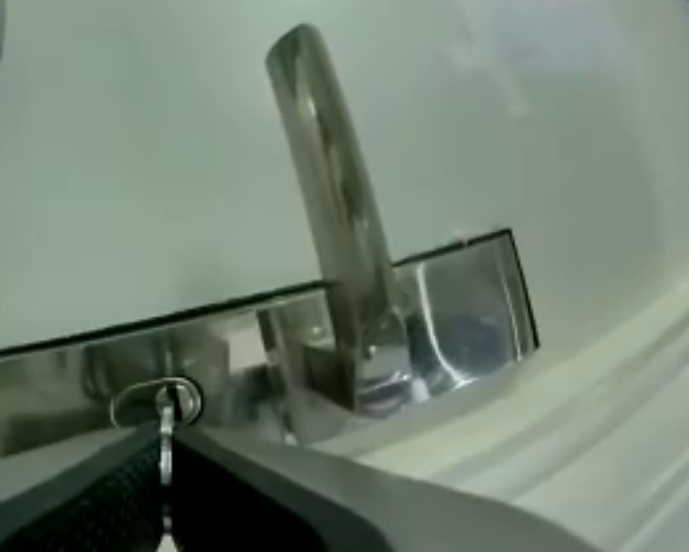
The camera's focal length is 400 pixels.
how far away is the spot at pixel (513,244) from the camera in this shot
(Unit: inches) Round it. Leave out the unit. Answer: 10
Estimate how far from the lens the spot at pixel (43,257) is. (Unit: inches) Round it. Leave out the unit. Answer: 5
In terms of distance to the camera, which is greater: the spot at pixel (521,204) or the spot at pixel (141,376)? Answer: spot at pixel (521,204)
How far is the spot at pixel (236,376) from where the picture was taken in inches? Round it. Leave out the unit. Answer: 6
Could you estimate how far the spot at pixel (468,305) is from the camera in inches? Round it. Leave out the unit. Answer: 8
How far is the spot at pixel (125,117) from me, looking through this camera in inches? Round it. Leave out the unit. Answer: 6
